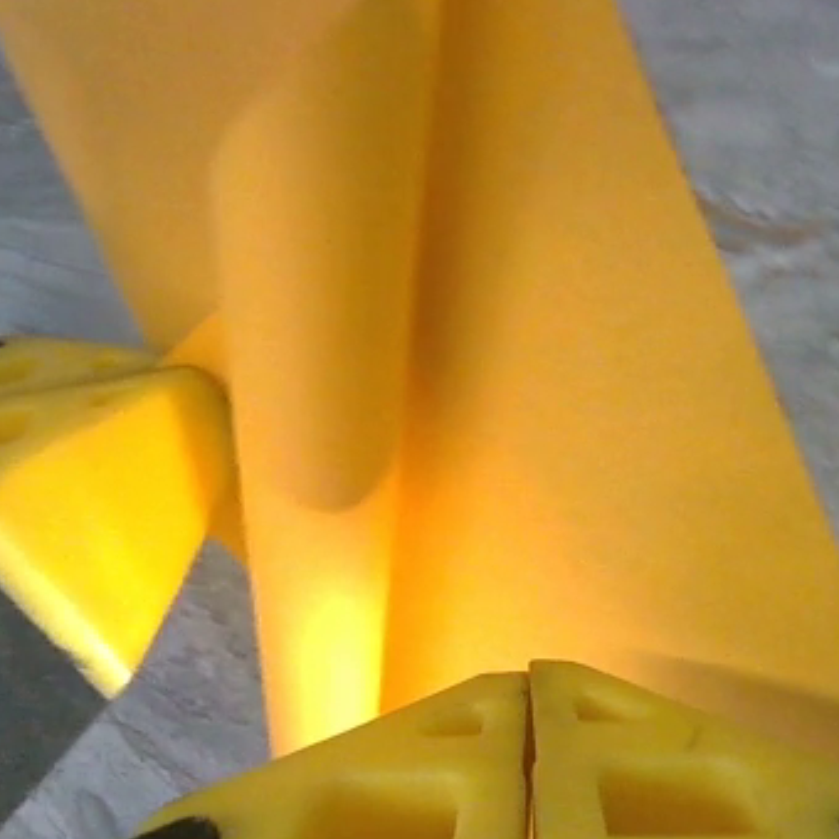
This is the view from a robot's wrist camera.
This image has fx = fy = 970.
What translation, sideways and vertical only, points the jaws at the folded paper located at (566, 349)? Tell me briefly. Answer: Roughly 0.4 cm right and 2.9 cm up.
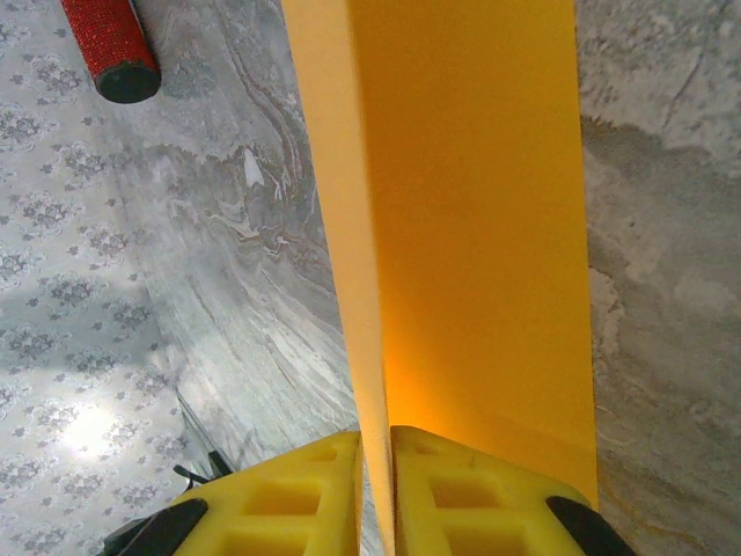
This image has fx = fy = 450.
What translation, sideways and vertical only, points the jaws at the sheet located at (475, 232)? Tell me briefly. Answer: Roughly 2.3 cm right and 3.7 cm up.
